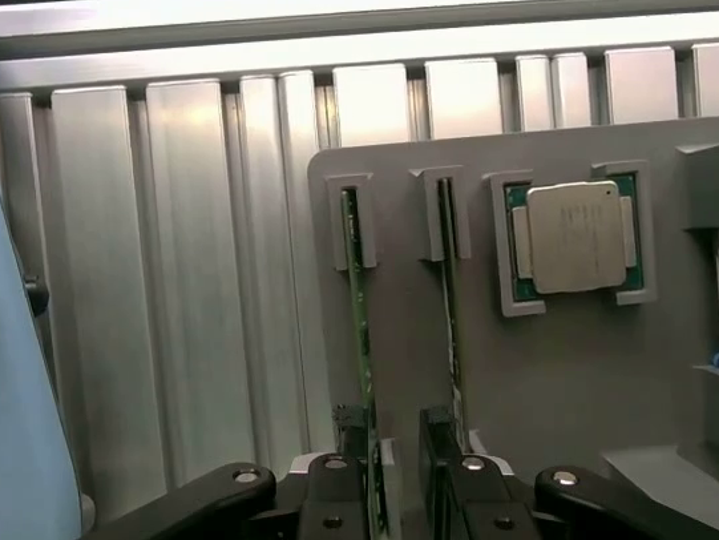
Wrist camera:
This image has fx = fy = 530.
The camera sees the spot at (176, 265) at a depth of 230 mm.
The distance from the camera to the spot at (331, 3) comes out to 222 mm.
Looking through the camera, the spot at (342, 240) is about 199 mm away.
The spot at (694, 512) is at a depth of 179 mm.
